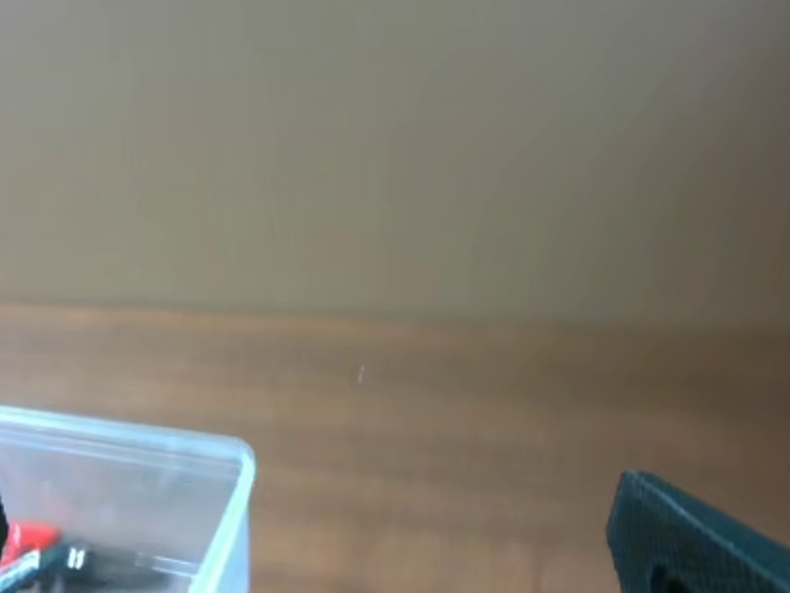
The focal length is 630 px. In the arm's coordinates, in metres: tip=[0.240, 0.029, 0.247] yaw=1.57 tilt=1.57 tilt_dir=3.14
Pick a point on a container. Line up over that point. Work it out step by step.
Container: at (141, 487)
Where the gripper would land: below the picture
Offset right in the picture: about -0.109 m
Offset up in the picture: about 0.216 m
Picture right, in the arm's axes = (cos(yaw), sin(yaw)) = (cos(1.57), sin(1.57)) = (0.001, 1.000)
Picture up, in the arm's axes = (-sin(yaw), cos(yaw)) = (-1.000, 0.001)
Move = offset right * picture right + offset up * picture up = -0.109 * (0.001, 1.000) + 0.216 * (-1.000, 0.001) = (-0.216, -0.109) m
Goal = tip + move = (0.240, 0.029) + (-0.216, -0.109) = (0.024, -0.080) m
Length of the move = sqrt((-0.216)^2 + (-0.109)^2) = 0.242 m
Lined up to begin with (within 0.02 m)? 0.242 >= 0.02, so no
